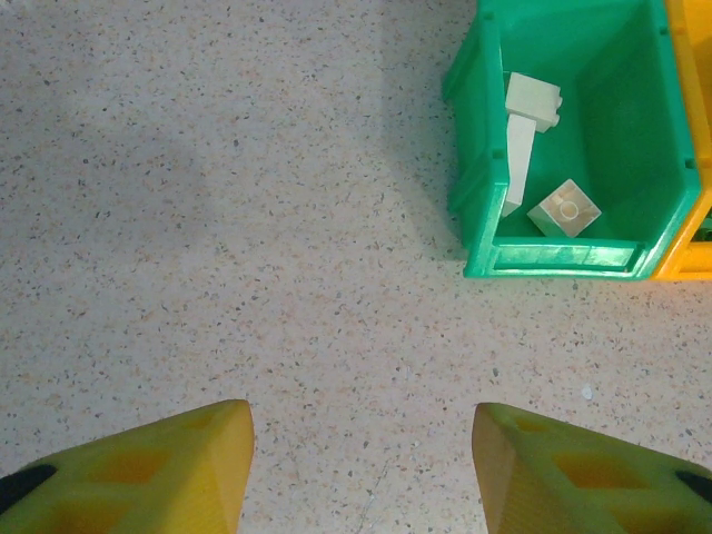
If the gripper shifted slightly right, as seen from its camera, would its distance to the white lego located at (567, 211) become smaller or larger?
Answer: smaller
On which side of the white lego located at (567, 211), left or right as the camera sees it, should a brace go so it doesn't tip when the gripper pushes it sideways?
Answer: right
